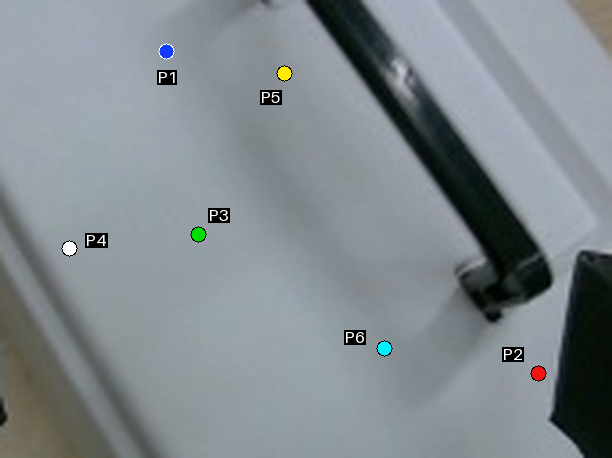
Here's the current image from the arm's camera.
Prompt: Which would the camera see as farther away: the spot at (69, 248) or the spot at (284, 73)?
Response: spot at (284, 73)

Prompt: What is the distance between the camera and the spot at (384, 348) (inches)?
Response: 7.2

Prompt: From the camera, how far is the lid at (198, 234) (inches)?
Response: 7.0

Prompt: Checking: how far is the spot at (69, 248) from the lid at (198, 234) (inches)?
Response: 1.2

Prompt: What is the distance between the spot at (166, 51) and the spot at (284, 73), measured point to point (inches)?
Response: 1.2

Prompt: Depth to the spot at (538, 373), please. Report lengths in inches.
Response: 7.6

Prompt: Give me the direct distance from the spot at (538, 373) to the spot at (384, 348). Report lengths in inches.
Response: 1.6

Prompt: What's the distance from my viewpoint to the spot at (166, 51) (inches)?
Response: 7.5

